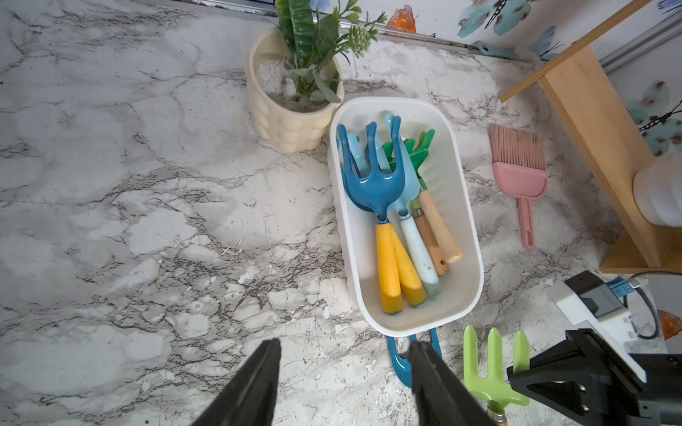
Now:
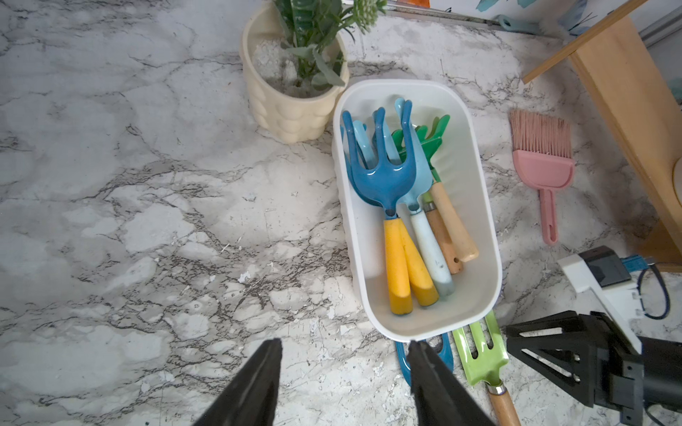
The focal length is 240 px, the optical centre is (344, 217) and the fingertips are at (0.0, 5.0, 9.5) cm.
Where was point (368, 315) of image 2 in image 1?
[363, 312]
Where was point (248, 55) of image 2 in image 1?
[253, 73]
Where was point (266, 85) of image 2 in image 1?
[269, 99]
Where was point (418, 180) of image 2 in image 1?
[407, 188]
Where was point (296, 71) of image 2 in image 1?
[295, 88]
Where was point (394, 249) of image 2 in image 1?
[385, 252]
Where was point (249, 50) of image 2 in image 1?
[254, 68]
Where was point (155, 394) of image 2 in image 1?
[156, 392]
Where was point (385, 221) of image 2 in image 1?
[377, 225]
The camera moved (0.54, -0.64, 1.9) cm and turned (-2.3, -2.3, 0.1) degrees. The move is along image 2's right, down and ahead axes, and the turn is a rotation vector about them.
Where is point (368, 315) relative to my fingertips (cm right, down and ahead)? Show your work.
Match in image 1: (363, 312)
Lens distortion: small
Without the rotation = (363, 312) rotated by (2.3, 2.3, -0.1) degrees = (373, 301)
Shift in y = 301 - 315 = -14 px
Pixels from centre = 301 - 217 = 84 px
Depth = (focal length * move down - pixels from centre * move ahead) / shift = (240 * (-0.64) - 84 * 1.9) / (-14) = (-153.6 - 159.6) / (-14) = -313.2 / (-14) = 22.4 cm
Right of the camera: about 2.3 cm
Down from the camera: about 8.6 cm
Offset = (right, down, depth) - fingertips = (2.3, 8.6, 22.4) - (0.0, 5.0, 9.5) = (2.3, 3.6, 12.9) cm
Would the fingertips close on that exact spot? no
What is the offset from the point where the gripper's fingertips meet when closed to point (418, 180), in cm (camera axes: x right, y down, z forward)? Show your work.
Match in image 1: (407, 188)
Lens distortion: small
Without the rotation = (407, 188) rotated by (2.3, 2.3, -0.1) degrees = (418, 178)
Shift in y = 178 - 180 = -2 px, too small to triangulate
Depth by eye: about 27.4 cm
Right of the camera: about 8.6 cm
Down from the camera: about -3.9 cm
Offset = (right, down, depth) - fingertips = (8.6, -3.9, 27.4) - (0.0, 5.0, 9.5) = (8.6, -8.9, 17.9) cm
Would the fingertips close on that exact spot? no
